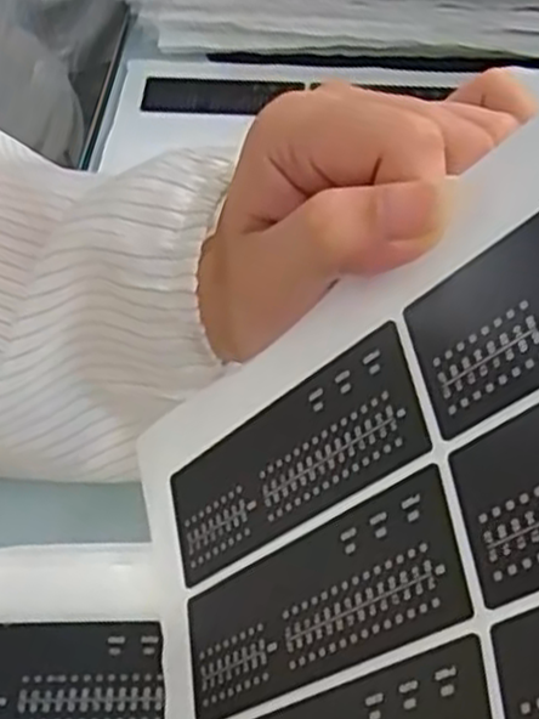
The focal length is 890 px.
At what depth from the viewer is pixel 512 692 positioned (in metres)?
0.16

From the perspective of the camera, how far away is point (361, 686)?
7.60 inches

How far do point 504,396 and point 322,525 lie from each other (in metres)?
0.06

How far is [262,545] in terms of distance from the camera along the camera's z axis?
23.3cm

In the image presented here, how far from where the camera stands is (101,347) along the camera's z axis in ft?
0.93

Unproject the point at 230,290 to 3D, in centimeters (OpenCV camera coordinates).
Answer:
(-1.1, -1.9, 25.5)

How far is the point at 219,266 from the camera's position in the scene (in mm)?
258

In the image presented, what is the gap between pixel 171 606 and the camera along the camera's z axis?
0.26m

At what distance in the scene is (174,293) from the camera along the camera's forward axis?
0.833 ft

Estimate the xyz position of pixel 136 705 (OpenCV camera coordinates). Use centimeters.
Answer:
(-3.8, 9.9, 25.2)

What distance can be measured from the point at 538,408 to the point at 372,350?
0.165 ft

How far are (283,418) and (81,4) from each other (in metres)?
1.01

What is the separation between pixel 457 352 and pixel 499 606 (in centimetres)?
5.7

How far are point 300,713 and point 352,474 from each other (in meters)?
0.06

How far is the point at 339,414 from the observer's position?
22.4cm

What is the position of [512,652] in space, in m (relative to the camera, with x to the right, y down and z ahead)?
(0.047, 0.057, 0.168)

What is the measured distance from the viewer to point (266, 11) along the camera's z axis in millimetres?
539
